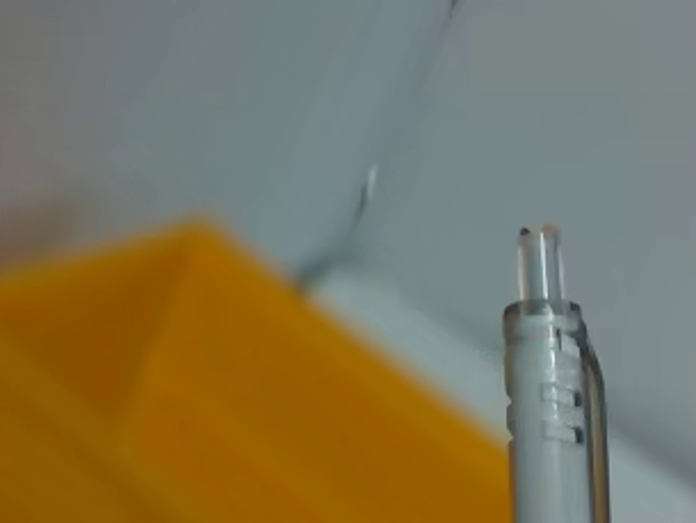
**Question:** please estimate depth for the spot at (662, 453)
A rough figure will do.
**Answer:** The spot at (662, 453) sits 0.79 m from the camera.

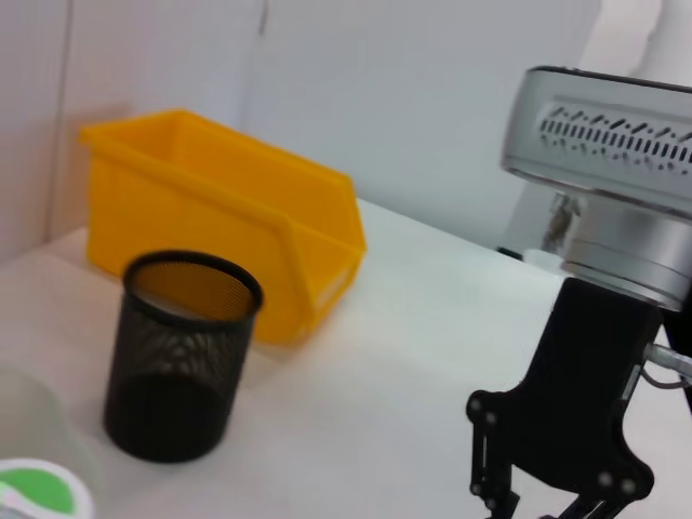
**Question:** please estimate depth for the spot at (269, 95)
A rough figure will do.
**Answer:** The spot at (269, 95) sits 0.91 m from the camera.

